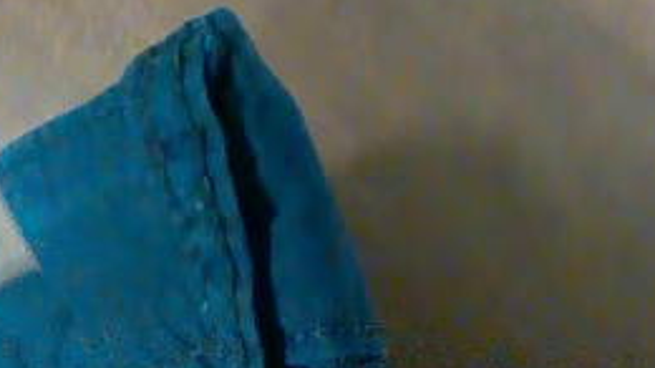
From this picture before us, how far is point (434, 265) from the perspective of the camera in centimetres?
26.8

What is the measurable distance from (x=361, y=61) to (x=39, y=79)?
0.373ft

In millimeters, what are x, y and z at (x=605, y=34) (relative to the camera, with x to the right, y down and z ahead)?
(94, -51, 277)

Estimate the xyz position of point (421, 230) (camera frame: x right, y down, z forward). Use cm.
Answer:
(3.1, 1.5, 27.0)

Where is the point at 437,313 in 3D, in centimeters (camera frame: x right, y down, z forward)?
(3.5, 4.2, 26.5)

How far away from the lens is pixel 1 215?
0.280 metres

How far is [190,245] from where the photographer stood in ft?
0.664

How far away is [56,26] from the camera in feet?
0.950

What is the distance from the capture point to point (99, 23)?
28.9 cm

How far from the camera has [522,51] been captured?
0.910 feet

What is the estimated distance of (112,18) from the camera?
0.289 metres

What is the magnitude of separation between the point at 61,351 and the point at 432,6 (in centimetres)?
16.9

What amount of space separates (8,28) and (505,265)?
0.192m

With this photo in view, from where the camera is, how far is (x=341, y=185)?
274mm

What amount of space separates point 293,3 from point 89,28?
7.3 cm

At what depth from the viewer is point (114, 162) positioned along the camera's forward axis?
211 mm
